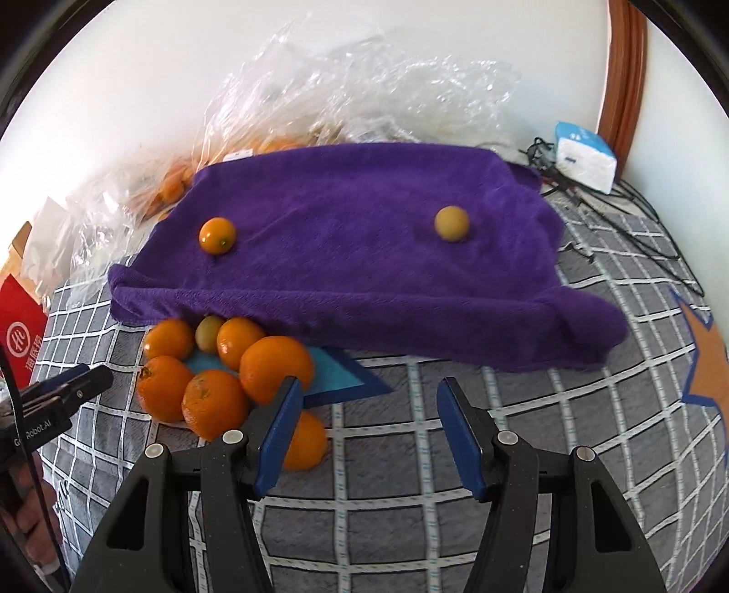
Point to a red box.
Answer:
(20,333)

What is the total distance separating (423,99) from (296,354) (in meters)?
0.341

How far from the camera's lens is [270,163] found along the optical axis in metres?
0.271

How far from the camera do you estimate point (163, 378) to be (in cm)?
12.6

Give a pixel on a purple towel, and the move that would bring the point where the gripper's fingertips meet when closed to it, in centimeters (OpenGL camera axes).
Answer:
(341,255), offset (-2.1, 7.7, -7.3)

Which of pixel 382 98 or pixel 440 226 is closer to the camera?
pixel 440 226

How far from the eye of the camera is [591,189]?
26.4 centimetres

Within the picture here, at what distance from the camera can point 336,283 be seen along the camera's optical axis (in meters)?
0.187

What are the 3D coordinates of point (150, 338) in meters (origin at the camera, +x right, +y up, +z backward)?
(-0.149, -0.019, -0.148)

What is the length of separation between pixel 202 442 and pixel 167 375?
0.044m

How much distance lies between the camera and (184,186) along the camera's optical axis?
0.327m

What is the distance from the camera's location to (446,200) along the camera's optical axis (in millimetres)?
235

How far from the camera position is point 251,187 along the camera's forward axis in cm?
27.4

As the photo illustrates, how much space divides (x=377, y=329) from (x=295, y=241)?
0.380 feet

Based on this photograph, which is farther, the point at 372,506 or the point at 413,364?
the point at 413,364

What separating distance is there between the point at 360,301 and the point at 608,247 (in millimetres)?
250

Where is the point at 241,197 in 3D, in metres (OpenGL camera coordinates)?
(-0.141, 0.124, -0.269)

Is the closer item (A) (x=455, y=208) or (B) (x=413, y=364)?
(B) (x=413, y=364)

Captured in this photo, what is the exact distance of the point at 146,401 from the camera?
0.392ft
